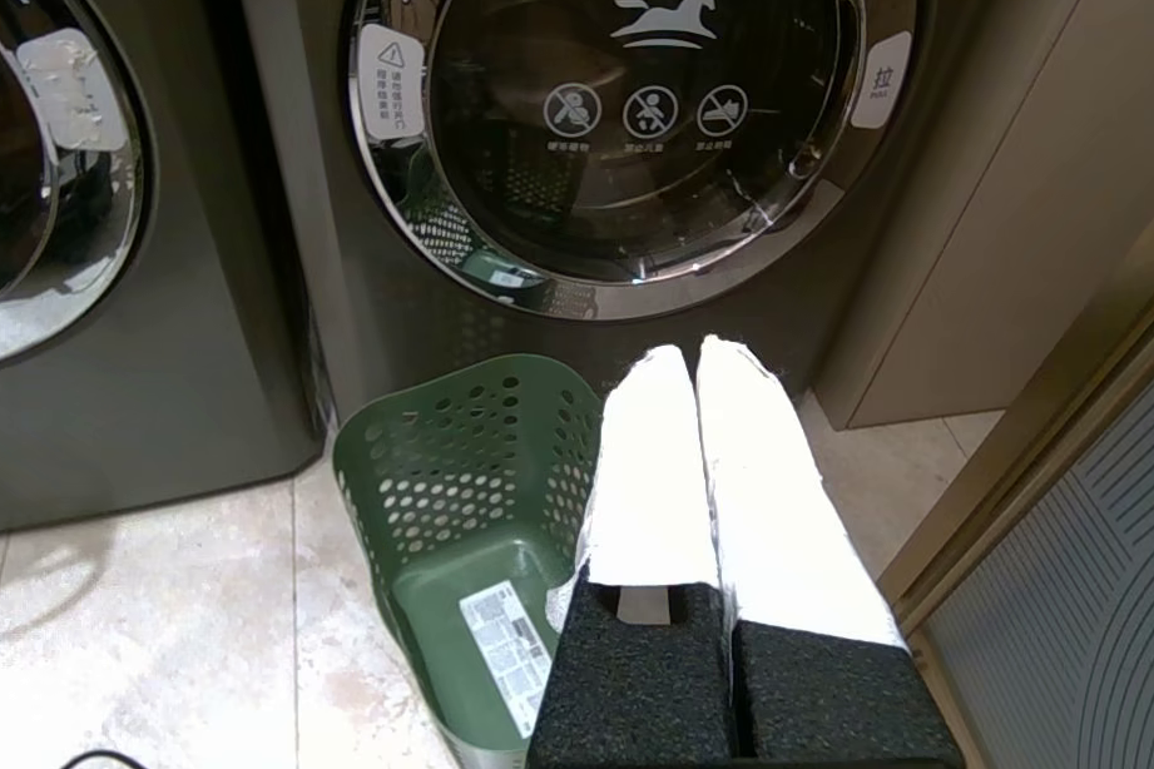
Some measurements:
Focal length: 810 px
Suppose a pointer is wrongly resting on the white label seen at <391, 53> instead of the white sticker seen at <887, 56>. To fix it, should it slide right or left in the picture? Right
Which direction word would guide someone correctly about where the white sticker seen at <887, 56> is relative to the white label seen at <391, 53>, left or right? Right
